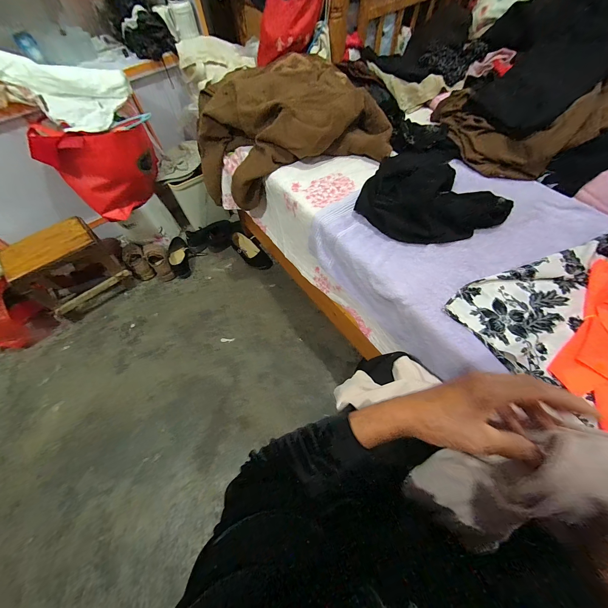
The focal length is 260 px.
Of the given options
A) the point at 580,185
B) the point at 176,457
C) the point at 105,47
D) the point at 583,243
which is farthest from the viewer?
the point at 105,47

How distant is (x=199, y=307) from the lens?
1.124 metres

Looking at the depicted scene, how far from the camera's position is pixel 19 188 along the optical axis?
38.84 inches

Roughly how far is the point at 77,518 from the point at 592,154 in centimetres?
175.9

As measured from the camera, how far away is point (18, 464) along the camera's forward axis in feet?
2.835

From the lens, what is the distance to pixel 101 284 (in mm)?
1106

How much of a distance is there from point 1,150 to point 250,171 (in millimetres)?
884

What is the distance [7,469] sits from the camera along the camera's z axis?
858mm

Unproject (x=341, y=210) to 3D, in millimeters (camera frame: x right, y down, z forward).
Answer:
(99, -246, 689)

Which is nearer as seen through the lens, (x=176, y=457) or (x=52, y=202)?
(x=176, y=457)

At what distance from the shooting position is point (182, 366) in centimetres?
103.0

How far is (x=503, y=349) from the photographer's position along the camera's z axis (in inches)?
19.50

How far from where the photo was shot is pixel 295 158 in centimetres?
78.1

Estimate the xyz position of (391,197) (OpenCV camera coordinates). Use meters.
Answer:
(0.204, -0.250, 0.613)

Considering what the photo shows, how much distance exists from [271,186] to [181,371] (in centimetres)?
76.0

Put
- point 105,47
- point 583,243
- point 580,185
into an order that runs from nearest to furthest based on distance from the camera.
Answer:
1. point 583,243
2. point 580,185
3. point 105,47

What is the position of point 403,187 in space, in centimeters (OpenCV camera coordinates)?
(23.3, -27.2, 61.2)

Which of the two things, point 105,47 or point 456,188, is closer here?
point 456,188

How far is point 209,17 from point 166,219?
896 mm

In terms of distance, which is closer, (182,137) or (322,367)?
(322,367)

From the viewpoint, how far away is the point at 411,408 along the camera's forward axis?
26.9 cm

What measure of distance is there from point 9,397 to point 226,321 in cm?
78.9

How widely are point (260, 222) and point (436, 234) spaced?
60.8cm
